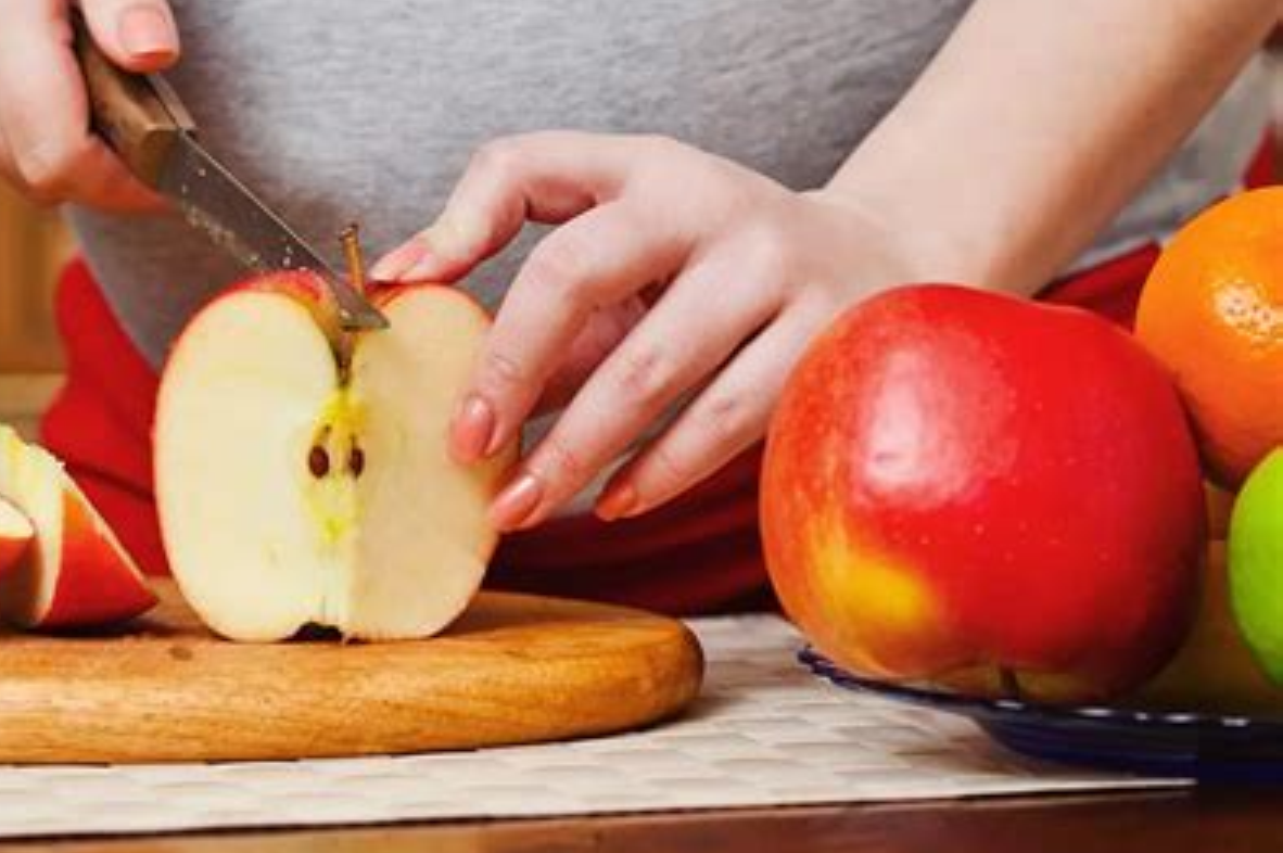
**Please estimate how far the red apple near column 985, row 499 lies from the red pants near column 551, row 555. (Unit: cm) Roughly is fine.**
About 35cm.

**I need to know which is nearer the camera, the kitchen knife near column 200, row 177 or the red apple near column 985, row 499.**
The red apple is in front.

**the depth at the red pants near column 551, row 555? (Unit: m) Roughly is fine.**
1.15m from the camera.

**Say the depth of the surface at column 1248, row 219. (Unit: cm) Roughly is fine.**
About 85cm from the camera.

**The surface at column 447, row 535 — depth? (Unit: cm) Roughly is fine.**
96cm from the camera.

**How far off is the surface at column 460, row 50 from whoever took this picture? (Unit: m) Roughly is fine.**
1.09m, roughly.

